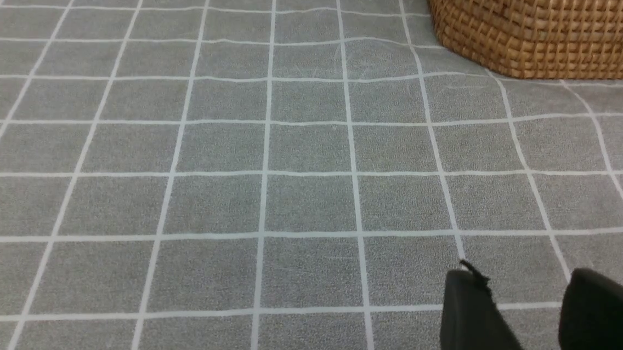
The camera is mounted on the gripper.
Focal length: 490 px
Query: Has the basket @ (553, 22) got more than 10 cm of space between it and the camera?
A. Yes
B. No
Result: A.
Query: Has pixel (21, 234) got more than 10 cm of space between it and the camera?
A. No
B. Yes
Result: B.
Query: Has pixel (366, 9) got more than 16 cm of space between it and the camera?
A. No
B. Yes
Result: B.
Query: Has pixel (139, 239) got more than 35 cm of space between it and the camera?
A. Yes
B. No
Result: B.
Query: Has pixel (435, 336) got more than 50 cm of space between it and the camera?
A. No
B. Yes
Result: A.
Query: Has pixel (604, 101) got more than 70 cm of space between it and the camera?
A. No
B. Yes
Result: A.
